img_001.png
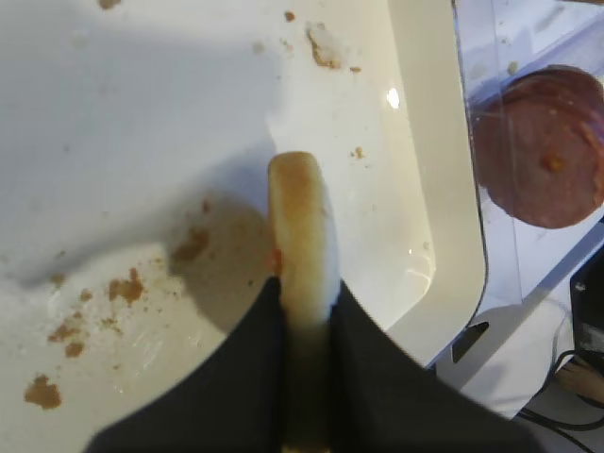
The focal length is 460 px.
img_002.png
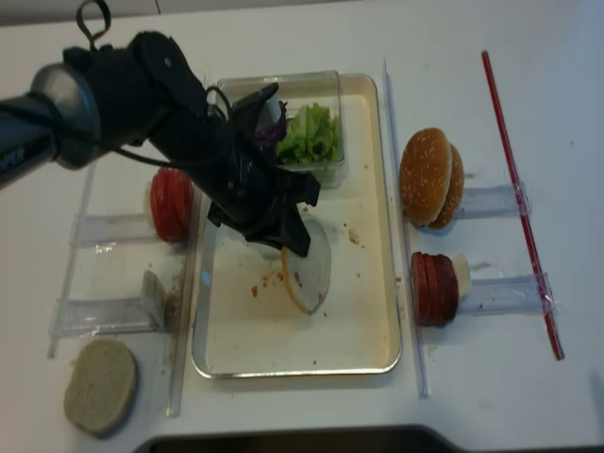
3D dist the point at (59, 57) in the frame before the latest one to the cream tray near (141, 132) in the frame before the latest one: 0.029 metres.
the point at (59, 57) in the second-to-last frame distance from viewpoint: 0.125 metres.
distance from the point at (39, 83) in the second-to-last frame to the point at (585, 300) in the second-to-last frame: 0.464 metres.
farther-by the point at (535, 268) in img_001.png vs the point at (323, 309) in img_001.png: 0.221 metres.
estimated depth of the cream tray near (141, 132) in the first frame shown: 0.142 metres.
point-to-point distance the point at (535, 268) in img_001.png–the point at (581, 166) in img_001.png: 0.150 metres.
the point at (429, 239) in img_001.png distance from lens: 0.238 metres.
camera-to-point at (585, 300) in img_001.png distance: 0.428 metres.
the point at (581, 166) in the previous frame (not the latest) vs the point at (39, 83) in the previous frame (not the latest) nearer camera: The point at (39, 83) in the previous frame (not the latest).
